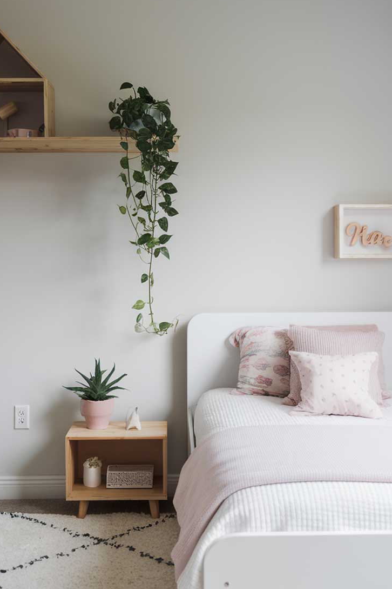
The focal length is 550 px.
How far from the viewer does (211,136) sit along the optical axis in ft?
8.82

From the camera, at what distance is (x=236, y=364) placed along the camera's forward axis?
2714 millimetres

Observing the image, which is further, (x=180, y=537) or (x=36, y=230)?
(x=36, y=230)

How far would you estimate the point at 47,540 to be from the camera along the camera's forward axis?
2.30 meters

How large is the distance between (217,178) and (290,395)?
3.58 ft

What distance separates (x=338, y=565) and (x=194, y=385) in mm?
1337

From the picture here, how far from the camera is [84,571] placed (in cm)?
208

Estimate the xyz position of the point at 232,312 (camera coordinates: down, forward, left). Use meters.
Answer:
(0.09, 2.74, -0.18)

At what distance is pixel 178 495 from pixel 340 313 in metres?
1.20

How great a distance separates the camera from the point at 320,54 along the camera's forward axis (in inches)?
106

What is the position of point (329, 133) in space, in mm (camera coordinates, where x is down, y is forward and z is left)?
(-801, 2722, -664)

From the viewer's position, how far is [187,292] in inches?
108

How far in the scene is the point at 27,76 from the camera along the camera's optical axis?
8.66 feet

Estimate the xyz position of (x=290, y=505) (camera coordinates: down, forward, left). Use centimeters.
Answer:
(55, 150, -25)

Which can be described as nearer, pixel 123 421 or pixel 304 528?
pixel 304 528

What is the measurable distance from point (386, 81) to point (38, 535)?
2638 millimetres

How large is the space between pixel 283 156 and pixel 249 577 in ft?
6.30

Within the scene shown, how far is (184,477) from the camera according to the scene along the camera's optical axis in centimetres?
205

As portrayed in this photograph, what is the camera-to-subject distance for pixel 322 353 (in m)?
2.41

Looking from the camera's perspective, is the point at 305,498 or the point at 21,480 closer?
the point at 305,498

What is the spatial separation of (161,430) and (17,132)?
151cm
